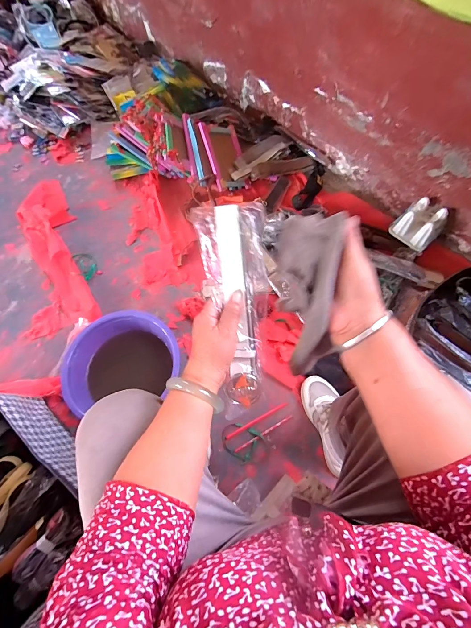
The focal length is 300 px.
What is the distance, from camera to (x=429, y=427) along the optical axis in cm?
29.2

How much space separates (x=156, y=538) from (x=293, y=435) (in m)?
0.56

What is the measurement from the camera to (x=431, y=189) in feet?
3.04

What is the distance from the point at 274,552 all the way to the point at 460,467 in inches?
7.15

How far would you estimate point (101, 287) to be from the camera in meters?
0.99

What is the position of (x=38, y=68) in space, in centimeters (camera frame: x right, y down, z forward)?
(-79.0, -98.0, 121.3)

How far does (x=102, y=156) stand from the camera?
1256mm

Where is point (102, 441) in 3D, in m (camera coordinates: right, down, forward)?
(-0.155, 0.150, 0.355)

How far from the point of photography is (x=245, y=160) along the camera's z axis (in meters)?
1.09

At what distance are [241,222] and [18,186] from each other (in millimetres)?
1256

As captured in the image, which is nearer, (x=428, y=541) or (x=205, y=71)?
(x=428, y=541)

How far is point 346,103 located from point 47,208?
105.8cm

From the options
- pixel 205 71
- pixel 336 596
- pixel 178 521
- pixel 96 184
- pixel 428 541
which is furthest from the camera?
pixel 205 71

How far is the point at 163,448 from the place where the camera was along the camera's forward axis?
1.048 feet

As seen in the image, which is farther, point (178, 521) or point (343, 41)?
point (343, 41)

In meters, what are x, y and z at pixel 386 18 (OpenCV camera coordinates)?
(0.370, -0.721, 0.741)

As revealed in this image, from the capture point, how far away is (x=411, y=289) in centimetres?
92.9

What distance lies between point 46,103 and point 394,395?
1604mm

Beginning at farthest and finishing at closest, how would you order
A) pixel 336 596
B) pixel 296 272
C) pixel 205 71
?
pixel 205 71, pixel 296 272, pixel 336 596

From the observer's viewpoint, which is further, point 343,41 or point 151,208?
point 151,208

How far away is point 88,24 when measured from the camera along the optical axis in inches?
61.82

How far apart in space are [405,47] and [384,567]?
1054 millimetres

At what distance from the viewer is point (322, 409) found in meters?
0.75
